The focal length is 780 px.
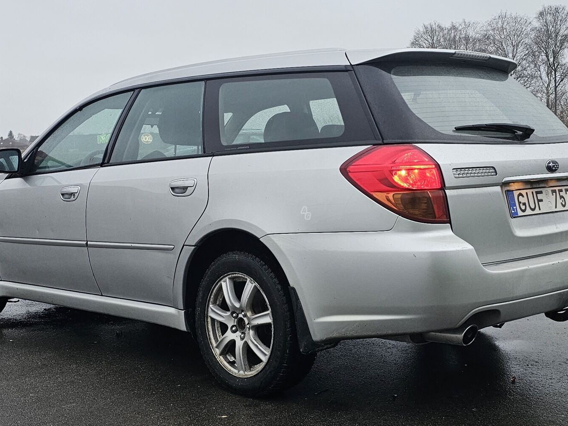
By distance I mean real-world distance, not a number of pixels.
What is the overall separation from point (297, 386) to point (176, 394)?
62 cm

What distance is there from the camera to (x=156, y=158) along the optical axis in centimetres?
435

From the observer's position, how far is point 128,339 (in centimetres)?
519

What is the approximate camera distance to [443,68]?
3.89m

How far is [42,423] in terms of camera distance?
359 cm

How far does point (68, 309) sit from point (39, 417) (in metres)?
2.70

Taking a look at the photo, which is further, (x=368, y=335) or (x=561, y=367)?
(x=561, y=367)

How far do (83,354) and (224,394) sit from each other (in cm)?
130

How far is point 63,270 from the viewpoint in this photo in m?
4.90

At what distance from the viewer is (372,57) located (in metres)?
3.75

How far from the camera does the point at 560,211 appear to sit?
12.4 ft

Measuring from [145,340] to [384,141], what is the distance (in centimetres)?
244

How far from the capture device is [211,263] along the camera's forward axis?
402 cm

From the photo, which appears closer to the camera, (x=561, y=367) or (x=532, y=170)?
(x=532, y=170)

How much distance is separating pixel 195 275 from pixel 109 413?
2.72 feet

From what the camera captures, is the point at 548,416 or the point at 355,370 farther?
the point at 355,370

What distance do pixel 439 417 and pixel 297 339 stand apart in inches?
29.2

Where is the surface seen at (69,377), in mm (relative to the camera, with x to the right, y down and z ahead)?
(-1183, 911, 4340)

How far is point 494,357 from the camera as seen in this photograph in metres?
4.51

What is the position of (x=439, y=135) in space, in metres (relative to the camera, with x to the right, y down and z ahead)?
(0.71, -0.35, 3.50)

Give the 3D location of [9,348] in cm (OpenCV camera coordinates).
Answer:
(-177, 87, 506)
